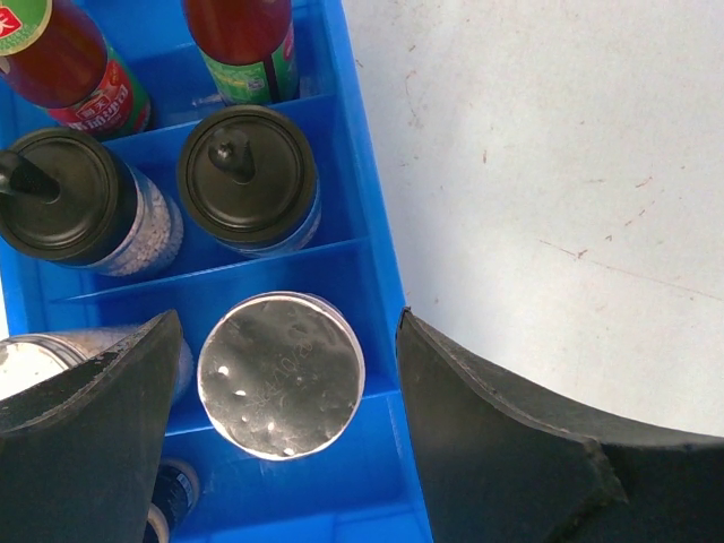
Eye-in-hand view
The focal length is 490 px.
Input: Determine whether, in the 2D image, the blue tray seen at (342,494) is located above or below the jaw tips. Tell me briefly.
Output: In the 2D image, the blue tray seen at (342,494) is below the jaw tips.
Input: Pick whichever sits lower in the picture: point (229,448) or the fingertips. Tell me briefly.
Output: Point (229,448) is lower in the picture.
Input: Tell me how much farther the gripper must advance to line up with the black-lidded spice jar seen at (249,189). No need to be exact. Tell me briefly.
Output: About 80 millimetres, forward only.
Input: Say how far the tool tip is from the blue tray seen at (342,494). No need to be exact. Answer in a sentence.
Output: The blue tray is 206 millimetres away.
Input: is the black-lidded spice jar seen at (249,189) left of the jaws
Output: Yes.
